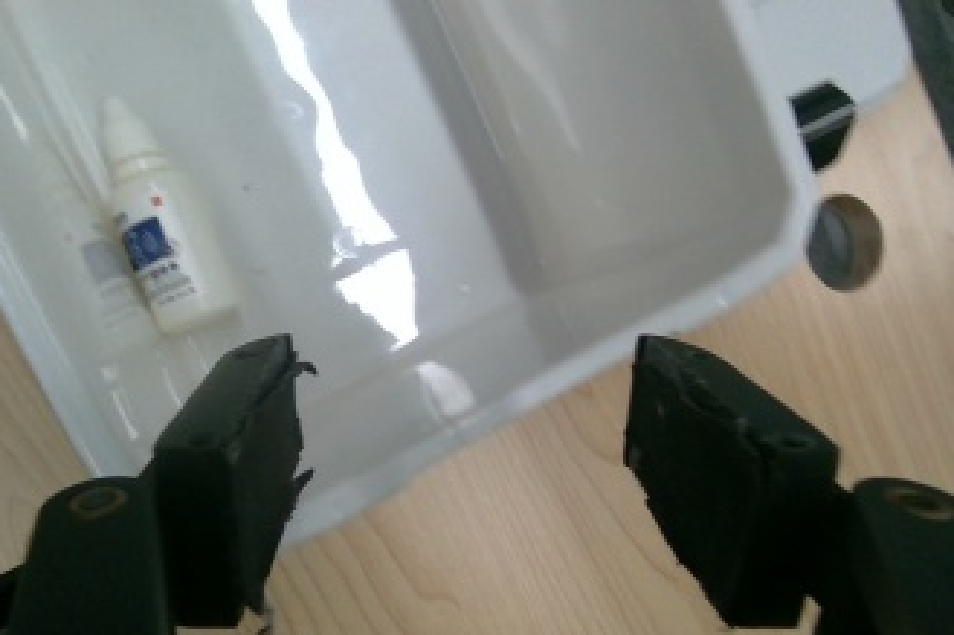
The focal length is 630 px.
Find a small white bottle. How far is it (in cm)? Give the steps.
Pixel: (160, 216)
Edge pixels: (115, 100), (201, 322)
Size in the image = sqrt((201 - 115)^2 + (322 - 100)^2) = 238 px
Actual size ≈ 8.9 cm
Distance = focal length * actual size / size in the image = 630 * 8.9 / 238 = 23.6 cm
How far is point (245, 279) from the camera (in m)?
0.246
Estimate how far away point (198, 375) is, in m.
0.242
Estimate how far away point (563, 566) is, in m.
0.278
